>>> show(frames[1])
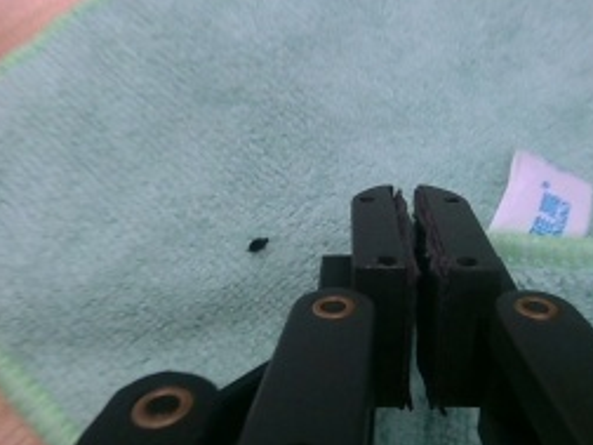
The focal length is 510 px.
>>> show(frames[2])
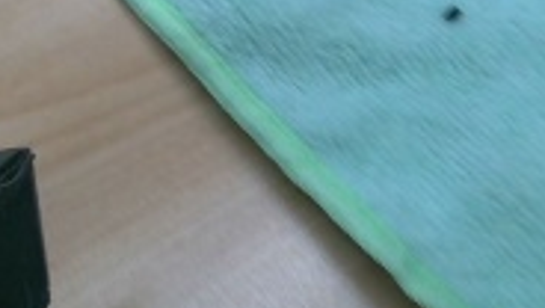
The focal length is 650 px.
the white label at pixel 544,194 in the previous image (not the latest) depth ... 12.0cm
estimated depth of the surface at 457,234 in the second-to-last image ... 8.5cm
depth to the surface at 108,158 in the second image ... 14.0cm
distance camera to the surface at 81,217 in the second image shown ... 13.3cm
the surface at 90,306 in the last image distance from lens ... 12.4cm
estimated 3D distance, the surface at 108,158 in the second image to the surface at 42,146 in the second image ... 1.5cm
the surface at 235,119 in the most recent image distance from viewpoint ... 14.5cm
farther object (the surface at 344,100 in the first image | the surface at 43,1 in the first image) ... The surface at 43,1 in the first image
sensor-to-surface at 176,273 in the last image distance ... 12.7cm
